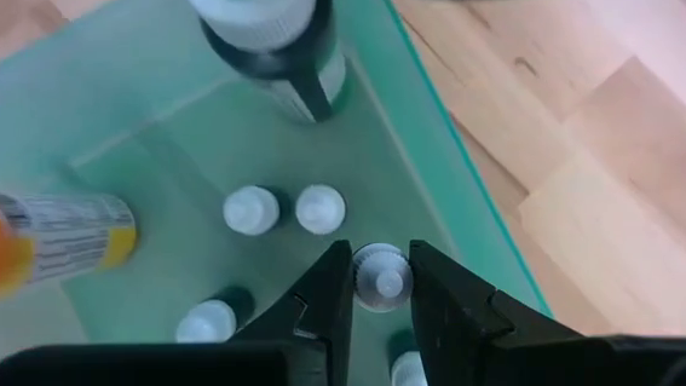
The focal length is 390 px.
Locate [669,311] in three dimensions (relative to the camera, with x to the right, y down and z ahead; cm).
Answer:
(14.0, 5.1, 16.5)

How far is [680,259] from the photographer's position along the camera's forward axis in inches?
6.49

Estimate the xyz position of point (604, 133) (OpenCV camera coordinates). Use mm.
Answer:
(114, -26, 168)

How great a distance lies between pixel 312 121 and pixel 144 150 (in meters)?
0.08

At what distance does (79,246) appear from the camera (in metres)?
0.14

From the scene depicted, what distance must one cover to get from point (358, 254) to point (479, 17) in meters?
0.13

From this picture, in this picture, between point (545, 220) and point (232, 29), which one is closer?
point (232, 29)

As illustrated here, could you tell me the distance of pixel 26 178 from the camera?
0.615ft

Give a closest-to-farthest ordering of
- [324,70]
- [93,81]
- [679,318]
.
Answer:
[324,70], [679,318], [93,81]

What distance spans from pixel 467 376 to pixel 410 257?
3.7 cm

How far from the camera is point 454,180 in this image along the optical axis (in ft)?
0.57

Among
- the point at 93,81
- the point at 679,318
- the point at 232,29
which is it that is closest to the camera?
the point at 232,29

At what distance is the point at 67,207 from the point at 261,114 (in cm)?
8.3

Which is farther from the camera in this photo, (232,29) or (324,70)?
(324,70)

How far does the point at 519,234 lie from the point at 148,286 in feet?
0.55

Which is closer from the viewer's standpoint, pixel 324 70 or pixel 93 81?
pixel 324 70

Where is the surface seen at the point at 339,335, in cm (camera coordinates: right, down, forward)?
(-0.1, 2.4, 6.5)

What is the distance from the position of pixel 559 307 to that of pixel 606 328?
0.02m

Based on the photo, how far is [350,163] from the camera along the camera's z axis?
6.93 inches

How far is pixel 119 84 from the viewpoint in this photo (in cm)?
18.5

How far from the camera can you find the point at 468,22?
6.84 inches

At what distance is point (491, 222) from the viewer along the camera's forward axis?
17.1cm

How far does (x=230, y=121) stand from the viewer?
181 millimetres
